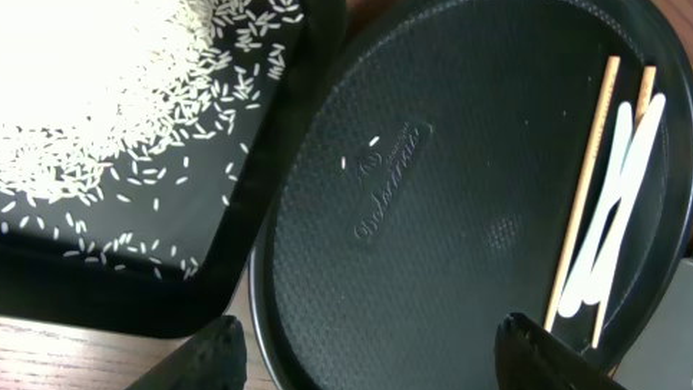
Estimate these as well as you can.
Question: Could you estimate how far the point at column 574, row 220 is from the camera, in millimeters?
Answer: ~344 millimeters.

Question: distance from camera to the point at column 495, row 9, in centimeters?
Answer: ~27.2 centimeters.

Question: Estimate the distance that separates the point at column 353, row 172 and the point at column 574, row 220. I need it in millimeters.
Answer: ~185 millimeters.

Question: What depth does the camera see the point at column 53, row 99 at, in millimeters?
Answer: ~212 millimeters.

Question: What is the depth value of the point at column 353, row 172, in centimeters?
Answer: ~27.3 centimeters.

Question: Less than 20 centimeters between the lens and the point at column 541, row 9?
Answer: No.

